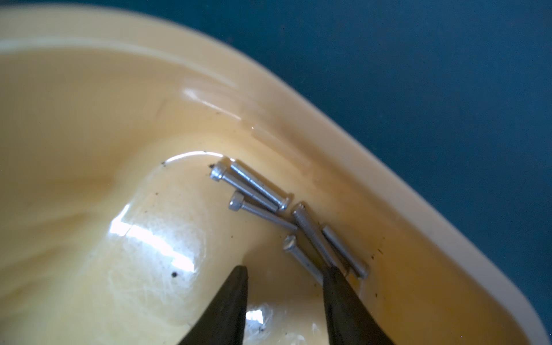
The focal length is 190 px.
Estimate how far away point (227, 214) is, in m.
0.097
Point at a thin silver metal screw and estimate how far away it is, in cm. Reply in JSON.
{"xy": [292, 248], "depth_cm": 10.1}
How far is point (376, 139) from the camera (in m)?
0.116
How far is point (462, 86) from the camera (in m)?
0.126
